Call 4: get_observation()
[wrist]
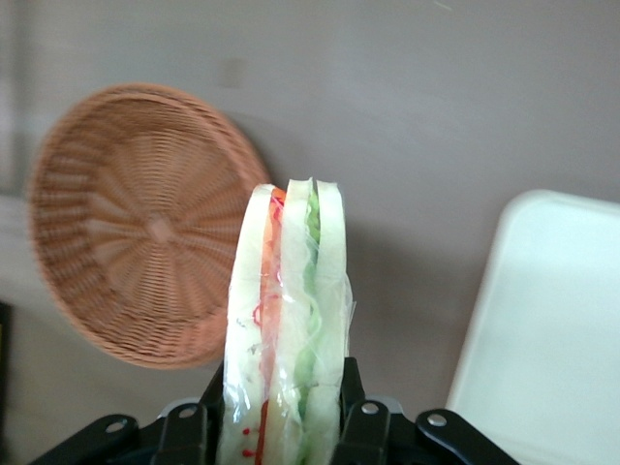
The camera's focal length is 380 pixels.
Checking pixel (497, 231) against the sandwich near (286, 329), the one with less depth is the sandwich near (286, 329).
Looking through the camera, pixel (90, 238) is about 45 centimeters away.
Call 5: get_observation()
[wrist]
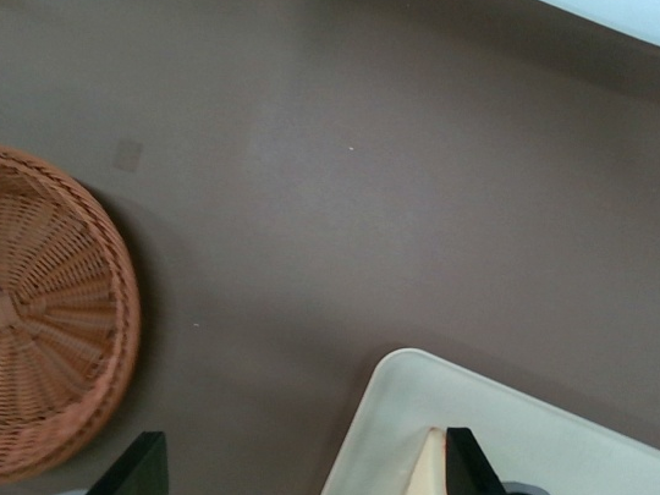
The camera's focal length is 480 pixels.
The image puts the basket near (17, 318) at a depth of 46 centimeters.
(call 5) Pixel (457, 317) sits 44 centimeters from the camera.
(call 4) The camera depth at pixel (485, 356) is 37 centimeters.
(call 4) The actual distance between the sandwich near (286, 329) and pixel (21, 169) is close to 51 centimeters.
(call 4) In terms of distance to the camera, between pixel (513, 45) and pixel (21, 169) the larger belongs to pixel (21, 169).
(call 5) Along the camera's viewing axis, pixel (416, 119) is 45 centimeters out.
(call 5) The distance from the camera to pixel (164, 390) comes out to 46 centimeters.
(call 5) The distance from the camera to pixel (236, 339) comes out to 46 centimeters.
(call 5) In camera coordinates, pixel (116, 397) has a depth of 40 centimeters.
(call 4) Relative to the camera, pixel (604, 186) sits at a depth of 33 centimeters.
